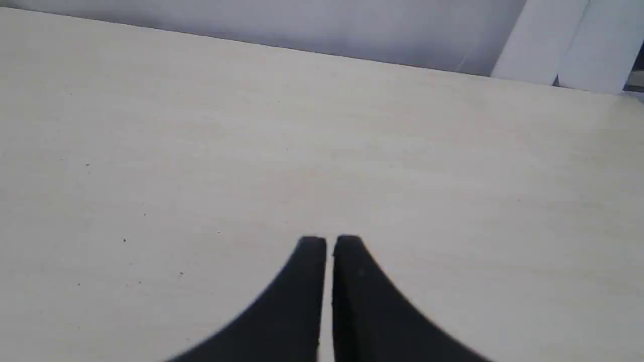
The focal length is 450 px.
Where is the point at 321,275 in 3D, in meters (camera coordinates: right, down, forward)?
(0.000, 0.022, 0.093)

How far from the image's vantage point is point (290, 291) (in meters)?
0.09

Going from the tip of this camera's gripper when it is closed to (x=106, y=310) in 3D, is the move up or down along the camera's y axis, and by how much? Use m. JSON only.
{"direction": "down", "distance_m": 0.061}

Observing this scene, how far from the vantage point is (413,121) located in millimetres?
553

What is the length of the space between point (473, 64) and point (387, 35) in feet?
0.49

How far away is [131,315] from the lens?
0.28m

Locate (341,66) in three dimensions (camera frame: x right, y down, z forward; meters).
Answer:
(0.028, -0.152, 0.660)

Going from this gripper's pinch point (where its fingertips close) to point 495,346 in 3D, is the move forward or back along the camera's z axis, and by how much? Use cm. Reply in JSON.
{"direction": "forward", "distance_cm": 18.4}

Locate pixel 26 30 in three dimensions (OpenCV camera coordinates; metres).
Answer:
(-0.387, -0.182, 0.590)

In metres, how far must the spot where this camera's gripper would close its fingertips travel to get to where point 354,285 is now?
0.03

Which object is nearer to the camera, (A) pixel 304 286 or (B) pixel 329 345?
(A) pixel 304 286

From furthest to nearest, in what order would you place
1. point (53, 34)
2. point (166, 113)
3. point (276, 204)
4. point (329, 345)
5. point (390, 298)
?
point (53, 34)
point (166, 113)
point (276, 204)
point (329, 345)
point (390, 298)

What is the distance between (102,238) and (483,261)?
296mm

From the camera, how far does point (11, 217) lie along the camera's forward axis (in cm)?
33.0

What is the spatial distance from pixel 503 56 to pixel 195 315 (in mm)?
619

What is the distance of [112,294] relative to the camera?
11.51 inches

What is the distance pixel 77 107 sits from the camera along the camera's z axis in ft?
1.51

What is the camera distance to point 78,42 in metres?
0.58

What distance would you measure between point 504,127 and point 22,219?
523 millimetres

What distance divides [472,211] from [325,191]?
5.48 inches

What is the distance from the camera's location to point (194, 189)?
15.27 inches

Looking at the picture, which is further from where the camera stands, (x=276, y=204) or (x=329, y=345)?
(x=276, y=204)

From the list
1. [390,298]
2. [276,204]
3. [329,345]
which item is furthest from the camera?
[276,204]

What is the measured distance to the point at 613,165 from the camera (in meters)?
0.54

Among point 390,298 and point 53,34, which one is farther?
point 53,34

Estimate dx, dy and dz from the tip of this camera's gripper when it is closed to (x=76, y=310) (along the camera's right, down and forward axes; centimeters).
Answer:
(-15.4, 6.0, 15.8)

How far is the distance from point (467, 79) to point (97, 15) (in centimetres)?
56.9
